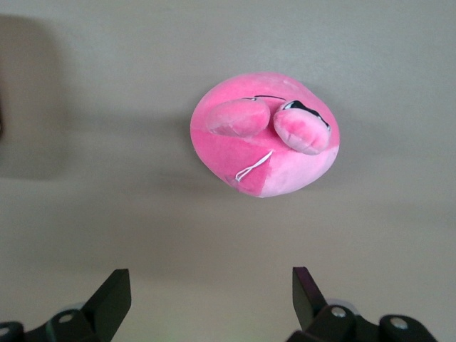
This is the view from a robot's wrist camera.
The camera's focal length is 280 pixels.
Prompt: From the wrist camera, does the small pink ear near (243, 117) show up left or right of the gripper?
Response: Right, no doubt.

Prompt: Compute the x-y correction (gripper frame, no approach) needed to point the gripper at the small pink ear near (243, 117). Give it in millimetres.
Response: The gripper should go 23 mm to the right and 96 mm up.

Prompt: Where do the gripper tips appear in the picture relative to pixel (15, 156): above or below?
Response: In the picture, the gripper tips are below pixel (15, 156).

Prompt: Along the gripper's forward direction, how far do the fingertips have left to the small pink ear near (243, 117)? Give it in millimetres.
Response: It's 76 mm.

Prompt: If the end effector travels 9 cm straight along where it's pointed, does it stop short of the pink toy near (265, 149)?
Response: yes

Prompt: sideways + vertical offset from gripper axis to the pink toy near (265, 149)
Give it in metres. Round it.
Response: To center the pink toy near (265, 149) on the tool axis, the gripper moves 0.05 m to the right and 0.07 m up.

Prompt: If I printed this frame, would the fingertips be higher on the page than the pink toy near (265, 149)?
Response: No.

